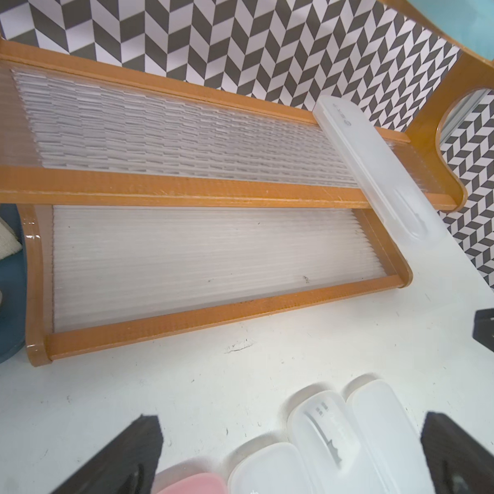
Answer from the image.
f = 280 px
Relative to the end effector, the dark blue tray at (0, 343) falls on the left.
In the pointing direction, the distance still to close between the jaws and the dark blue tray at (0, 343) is 119 millimeters.
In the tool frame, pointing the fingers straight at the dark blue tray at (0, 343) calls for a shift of 236 millimeters left and 76 millimeters down.
